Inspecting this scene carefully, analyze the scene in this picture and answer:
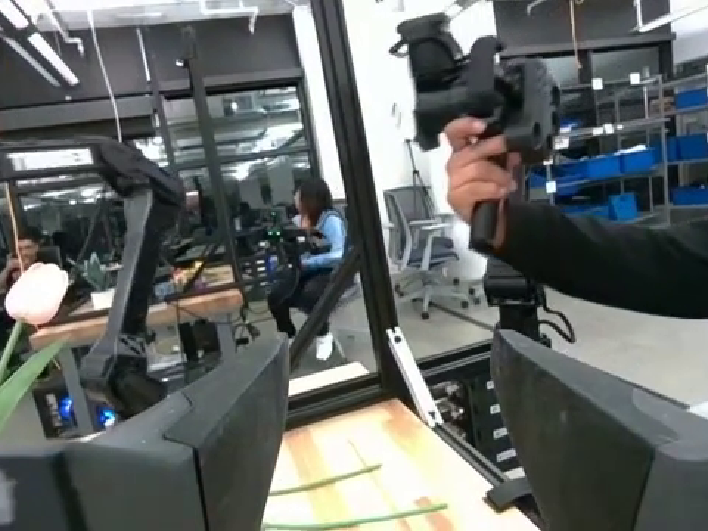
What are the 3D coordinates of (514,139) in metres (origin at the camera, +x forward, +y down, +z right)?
(0.395, -0.104, 0.132)

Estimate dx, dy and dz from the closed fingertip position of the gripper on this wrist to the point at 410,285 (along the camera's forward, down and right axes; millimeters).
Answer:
(4323, 165, 517)

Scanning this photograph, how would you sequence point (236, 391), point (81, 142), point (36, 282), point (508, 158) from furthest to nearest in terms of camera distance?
point (81, 142)
point (508, 158)
point (36, 282)
point (236, 391)

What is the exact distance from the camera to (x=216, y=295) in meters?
1.805

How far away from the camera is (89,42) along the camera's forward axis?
434.5 centimetres

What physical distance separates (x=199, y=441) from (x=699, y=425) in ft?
0.216

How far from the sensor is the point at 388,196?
15.746ft

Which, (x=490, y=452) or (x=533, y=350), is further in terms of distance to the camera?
(x=490, y=452)

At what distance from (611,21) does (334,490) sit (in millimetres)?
6270

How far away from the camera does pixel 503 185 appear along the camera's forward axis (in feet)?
1.377

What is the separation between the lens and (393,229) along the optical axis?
15.086ft

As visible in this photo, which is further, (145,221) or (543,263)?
(145,221)

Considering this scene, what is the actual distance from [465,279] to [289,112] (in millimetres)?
2469

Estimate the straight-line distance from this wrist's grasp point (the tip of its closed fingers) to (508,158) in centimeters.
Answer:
34.5

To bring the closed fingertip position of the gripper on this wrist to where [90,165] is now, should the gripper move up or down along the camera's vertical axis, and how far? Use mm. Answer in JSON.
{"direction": "up", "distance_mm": 145}

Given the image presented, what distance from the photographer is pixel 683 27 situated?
527.6cm

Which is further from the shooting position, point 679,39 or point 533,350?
point 679,39

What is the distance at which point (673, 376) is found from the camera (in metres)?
2.409

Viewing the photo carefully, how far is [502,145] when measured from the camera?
0.402m

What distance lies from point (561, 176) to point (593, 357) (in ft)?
9.250

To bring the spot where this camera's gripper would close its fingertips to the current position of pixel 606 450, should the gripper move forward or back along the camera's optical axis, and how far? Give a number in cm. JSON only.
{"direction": "back", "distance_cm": 4.3}

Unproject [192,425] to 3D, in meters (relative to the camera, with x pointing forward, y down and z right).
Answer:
(0.064, 0.022, -0.022)

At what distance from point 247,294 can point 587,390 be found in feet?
6.129

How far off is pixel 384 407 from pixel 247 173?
4.465m

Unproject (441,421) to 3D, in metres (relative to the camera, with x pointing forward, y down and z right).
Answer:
(0.629, 0.206, 0.116)

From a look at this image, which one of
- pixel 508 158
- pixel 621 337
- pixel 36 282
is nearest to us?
pixel 36 282

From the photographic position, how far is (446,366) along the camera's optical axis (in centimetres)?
76.9
